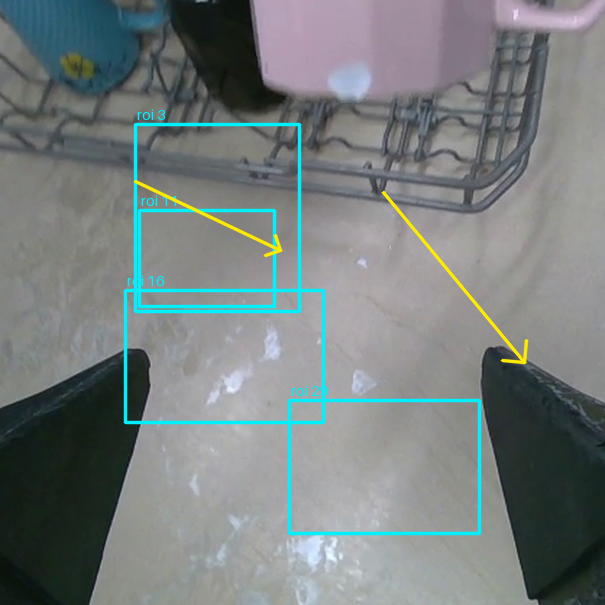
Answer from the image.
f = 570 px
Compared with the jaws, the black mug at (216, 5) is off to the left.
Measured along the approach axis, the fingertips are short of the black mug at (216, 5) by 11.1 in.
